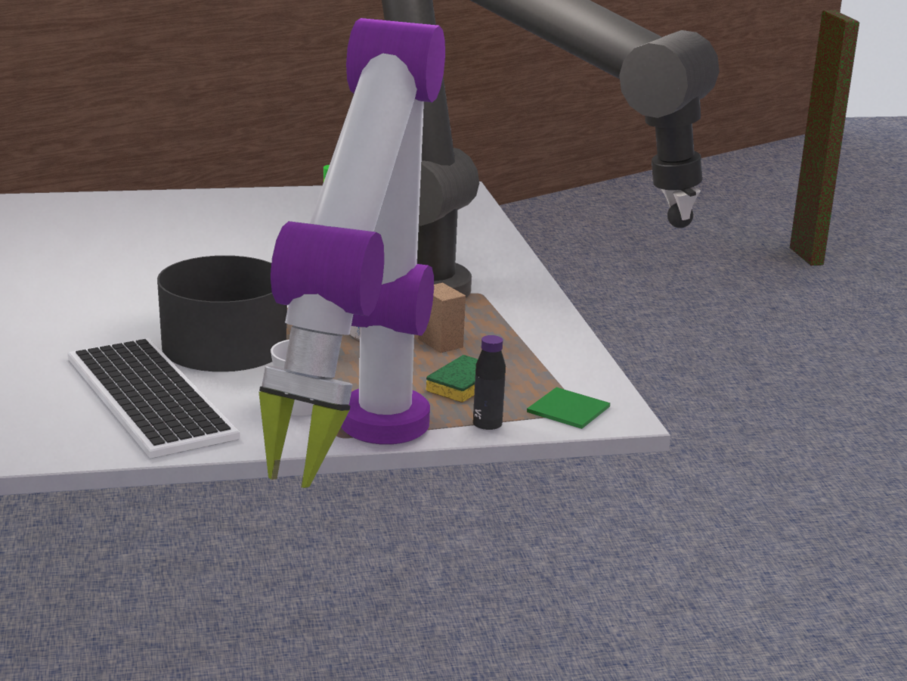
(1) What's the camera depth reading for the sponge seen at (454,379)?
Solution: 2.24 metres from the camera.
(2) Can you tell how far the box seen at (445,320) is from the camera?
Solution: Estimated at 2.37 metres.
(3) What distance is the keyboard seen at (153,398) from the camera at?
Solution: It's 2.16 metres away.
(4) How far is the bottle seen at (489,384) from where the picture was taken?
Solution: Looks like 2.12 metres.
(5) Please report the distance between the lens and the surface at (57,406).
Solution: Depth: 2.16 metres.
